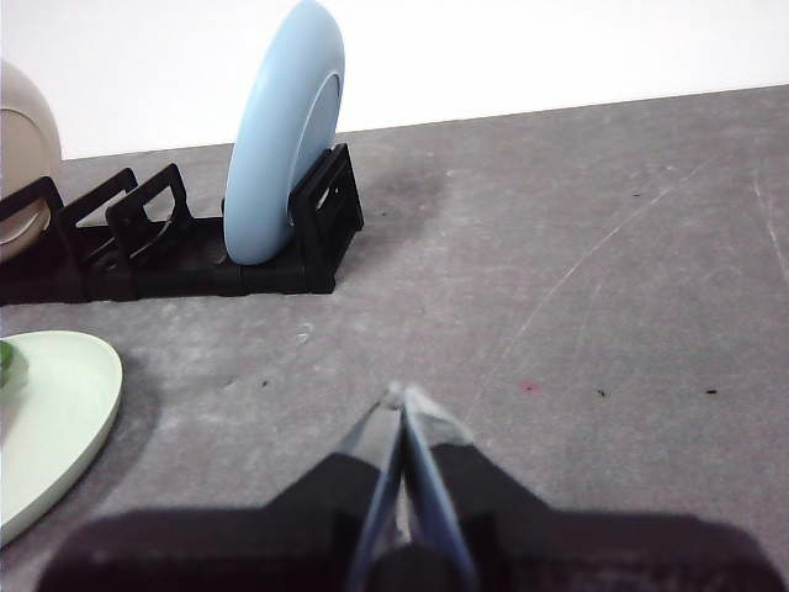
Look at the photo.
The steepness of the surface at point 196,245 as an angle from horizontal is 8°.
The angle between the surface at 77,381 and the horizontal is 30°.
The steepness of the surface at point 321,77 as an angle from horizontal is 70°.
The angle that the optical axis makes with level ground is 32°.
